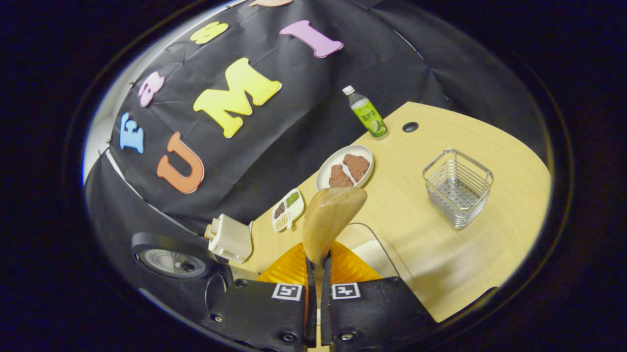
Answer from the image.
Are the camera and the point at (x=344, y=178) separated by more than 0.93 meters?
No

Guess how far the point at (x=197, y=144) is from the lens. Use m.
0.585

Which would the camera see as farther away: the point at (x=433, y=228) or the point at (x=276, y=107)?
point at (x=276, y=107)

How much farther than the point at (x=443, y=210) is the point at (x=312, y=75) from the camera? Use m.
0.326

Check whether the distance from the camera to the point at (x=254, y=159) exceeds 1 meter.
No

